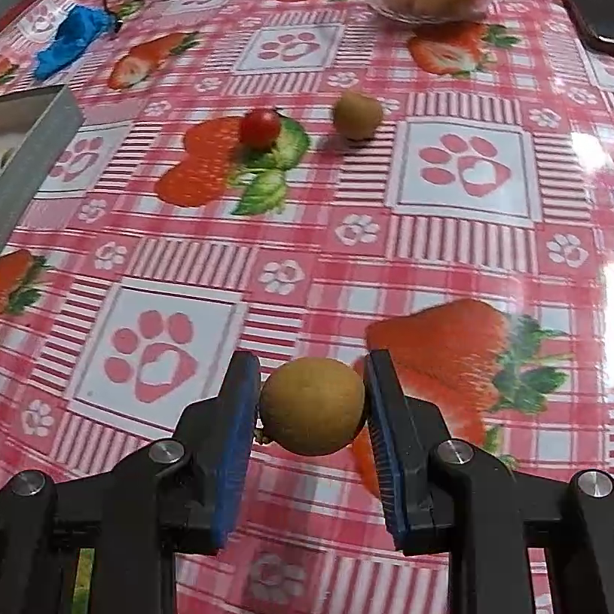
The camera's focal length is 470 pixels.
To move the blue glove farther from the frame's centre, would a right or left pan of the camera help?
Right
If the gripper is at the image centre, which way, left or right, must it move in the image to get away from the black phone?
Left
Suppose the brown longan is rotated so it points at the blue glove. Does it then point left or right in the camera's view?
Left
Should a rope on the black phone be pulled leftwards to centre it in the frame?
Yes
Suppose the blue glove were placed in the brown longan's spot. Would it appear larger in the camera image than it does now?
Yes
